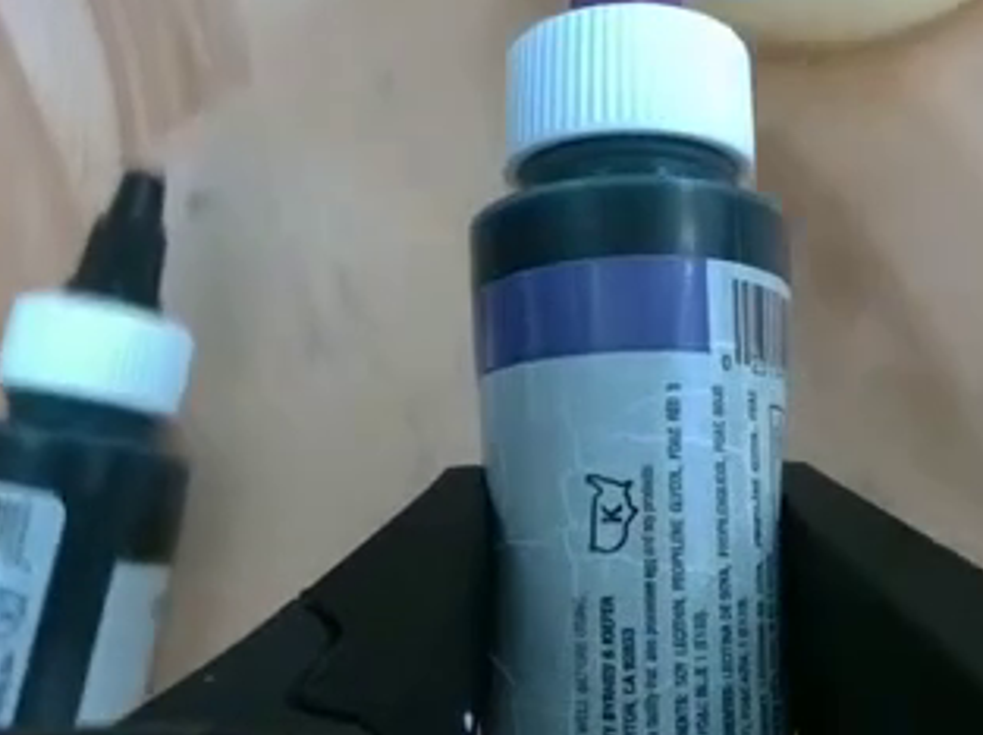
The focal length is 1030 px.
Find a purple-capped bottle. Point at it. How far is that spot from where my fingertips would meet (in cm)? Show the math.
Where the fingertips would meet: at (647, 524), depth ≈ 10.9 cm
Purple-capped bottle: at (629, 246), depth ≈ 9.2 cm
Forward = object depth − fingertip depth = 9.2 − 10.9 = -1.7 cm
Right of the fingertips ≈ -0.3 cm
Down from the fingertips ≈ -2.8 cm
Straight-line distance = √(forward² + right² + down²) = √((-1.7)² + (-0.3)² + (-2.8)²) = 3.3 cm
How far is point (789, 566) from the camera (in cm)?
9.3
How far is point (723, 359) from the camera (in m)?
0.092
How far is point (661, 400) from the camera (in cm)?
9.0
